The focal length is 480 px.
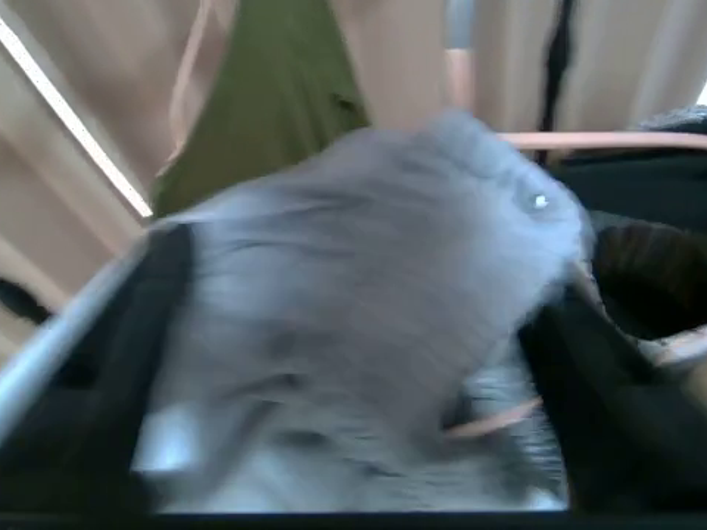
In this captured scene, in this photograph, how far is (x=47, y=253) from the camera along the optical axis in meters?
0.82

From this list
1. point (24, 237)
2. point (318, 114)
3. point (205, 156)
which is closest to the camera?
point (205, 156)

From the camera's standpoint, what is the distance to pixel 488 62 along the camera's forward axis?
905 mm

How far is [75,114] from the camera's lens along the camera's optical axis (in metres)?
0.65

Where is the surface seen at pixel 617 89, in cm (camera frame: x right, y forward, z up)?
(53.9, 103.9, 36.3)

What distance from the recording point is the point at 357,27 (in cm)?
75.9

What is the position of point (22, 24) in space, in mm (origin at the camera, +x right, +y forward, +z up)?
(-414, 551, 302)

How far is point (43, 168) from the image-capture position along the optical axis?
0.72m

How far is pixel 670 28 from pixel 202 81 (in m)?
0.88

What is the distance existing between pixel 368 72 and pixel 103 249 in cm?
59.8

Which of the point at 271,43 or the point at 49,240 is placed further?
the point at 49,240

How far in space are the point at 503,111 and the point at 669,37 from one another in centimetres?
33.0

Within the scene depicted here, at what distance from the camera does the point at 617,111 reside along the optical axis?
1085mm

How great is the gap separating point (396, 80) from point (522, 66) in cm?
25.7

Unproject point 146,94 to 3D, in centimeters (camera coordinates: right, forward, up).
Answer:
(-32.0, 70.4, 26.3)

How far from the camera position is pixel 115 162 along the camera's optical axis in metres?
0.73

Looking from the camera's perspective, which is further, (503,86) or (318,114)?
(503,86)

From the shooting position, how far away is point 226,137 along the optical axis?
41.9 centimetres

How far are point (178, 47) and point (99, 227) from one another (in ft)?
1.22

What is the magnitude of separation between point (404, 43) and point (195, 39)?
1.154ft

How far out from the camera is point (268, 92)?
1.504 feet

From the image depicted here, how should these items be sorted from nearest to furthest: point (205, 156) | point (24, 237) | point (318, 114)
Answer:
point (205, 156)
point (318, 114)
point (24, 237)

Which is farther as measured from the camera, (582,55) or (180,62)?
(582,55)
